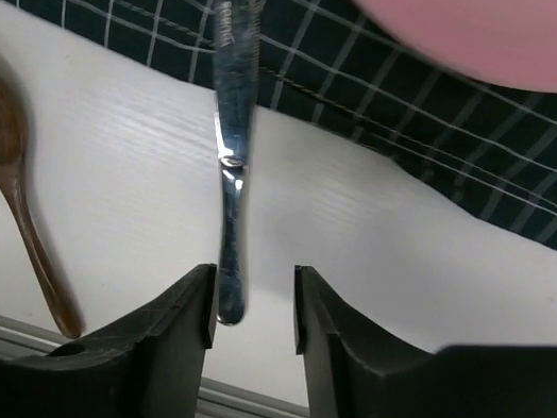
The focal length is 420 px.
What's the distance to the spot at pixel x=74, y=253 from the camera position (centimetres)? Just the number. 21.4
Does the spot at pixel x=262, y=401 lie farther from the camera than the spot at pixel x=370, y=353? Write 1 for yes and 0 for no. 1
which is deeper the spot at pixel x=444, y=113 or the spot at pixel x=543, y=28 spot at pixel x=444, y=113
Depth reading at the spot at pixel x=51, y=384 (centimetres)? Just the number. 4.3
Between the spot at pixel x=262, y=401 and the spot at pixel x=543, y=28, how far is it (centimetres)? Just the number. 24.4
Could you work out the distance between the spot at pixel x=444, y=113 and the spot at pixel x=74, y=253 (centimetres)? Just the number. 18.7
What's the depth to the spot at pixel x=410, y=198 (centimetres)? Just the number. 18.6
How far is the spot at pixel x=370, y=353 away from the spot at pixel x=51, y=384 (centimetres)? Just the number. 5.1
